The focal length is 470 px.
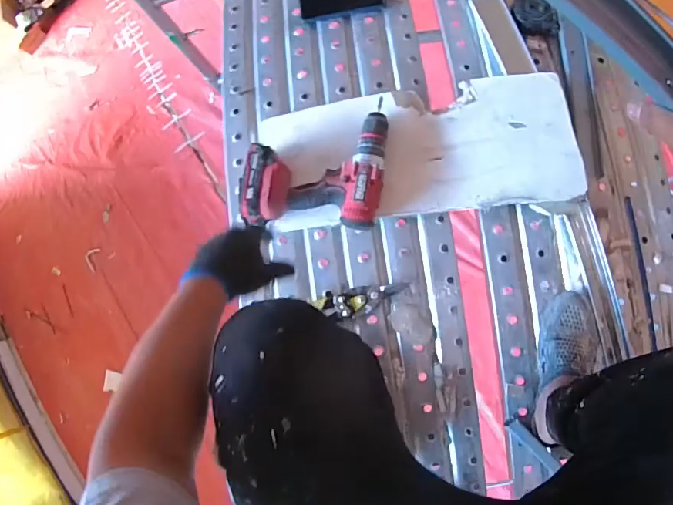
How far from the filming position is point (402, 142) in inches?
30.27

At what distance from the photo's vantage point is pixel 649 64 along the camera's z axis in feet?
0.93

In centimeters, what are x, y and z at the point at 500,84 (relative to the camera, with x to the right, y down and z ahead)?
(26.6, -29.5, 74.0)

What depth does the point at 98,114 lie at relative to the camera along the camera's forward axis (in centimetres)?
325.6

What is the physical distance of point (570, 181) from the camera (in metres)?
0.70

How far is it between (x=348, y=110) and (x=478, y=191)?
259 mm

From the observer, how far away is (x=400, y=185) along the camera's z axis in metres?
0.77

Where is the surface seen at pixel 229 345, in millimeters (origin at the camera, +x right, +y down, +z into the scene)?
(-88, 73, 371)

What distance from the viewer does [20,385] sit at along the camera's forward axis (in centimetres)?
301.7

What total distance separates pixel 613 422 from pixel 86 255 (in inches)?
139.47

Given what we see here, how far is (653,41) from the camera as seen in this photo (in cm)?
27.0

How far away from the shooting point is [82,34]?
332.7cm

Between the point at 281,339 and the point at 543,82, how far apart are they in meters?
0.65

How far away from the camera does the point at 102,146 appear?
3179 millimetres

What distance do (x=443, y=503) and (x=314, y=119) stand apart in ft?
2.13

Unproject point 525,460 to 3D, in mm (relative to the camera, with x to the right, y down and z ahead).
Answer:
(316, 346, 695)
